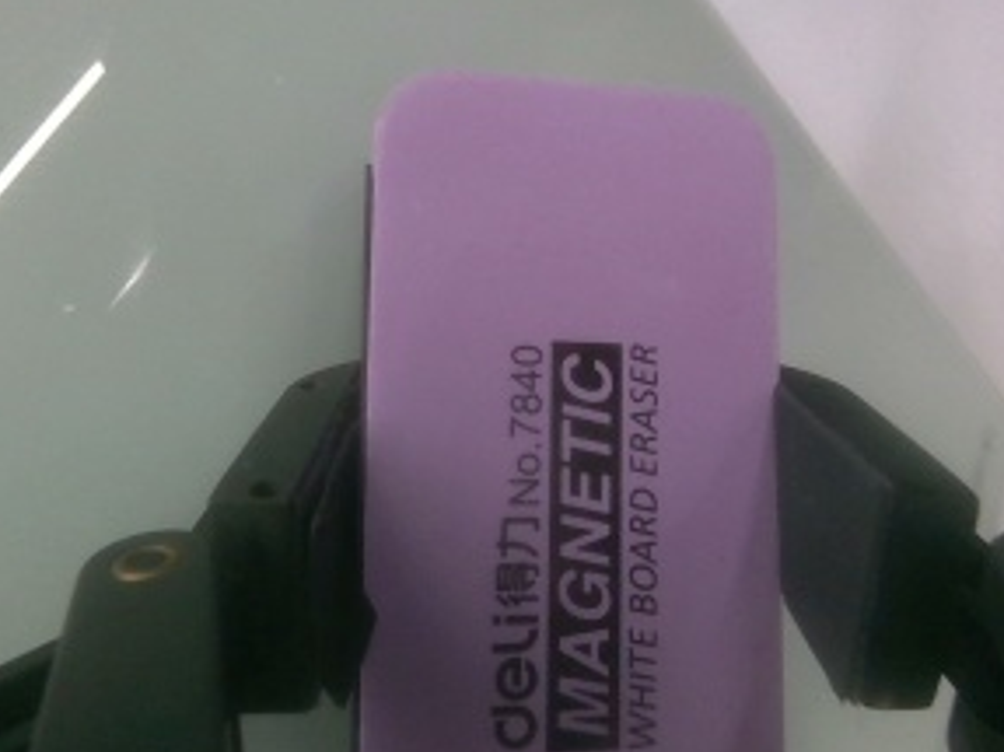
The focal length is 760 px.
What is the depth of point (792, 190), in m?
0.320
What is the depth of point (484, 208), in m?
0.079
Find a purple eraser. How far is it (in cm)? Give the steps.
Position in the image: (571, 669)
Edge pixels: (369, 435), (771, 435)
Size in pixels = 771 − 369 = 402 px
True size ≈ 4.3 cm
Depth = focal length × true size ÷ size in pixels = 760 × 4.3 ÷ 402 = 8.1 cm
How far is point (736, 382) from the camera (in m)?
0.083
